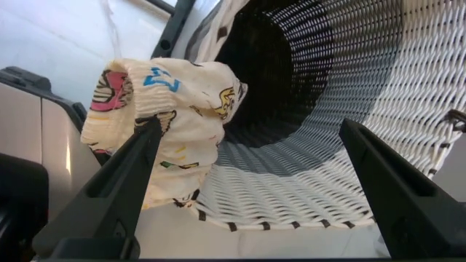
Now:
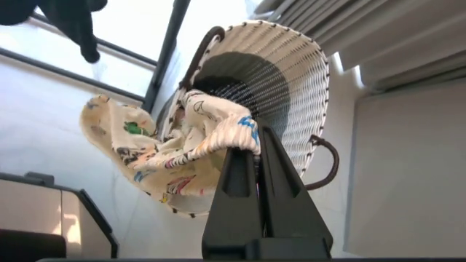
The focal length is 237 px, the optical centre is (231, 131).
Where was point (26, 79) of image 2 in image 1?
out of view
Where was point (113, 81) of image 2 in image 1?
out of view
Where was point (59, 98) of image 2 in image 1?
out of view
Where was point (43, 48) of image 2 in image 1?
out of view
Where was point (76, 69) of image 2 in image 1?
out of view
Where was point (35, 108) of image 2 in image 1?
out of view
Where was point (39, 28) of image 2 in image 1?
out of view
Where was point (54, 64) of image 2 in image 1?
out of view
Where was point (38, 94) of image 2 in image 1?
out of view
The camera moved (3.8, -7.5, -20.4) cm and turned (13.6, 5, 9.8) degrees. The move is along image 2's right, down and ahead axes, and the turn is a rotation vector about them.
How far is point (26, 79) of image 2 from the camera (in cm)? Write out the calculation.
In image 1: out of view, so can't triangulate
Estimated depth: about 76.8 cm
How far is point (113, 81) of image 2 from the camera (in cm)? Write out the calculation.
In image 1: out of view, so can't triangulate
Estimated depth: about 87.1 cm
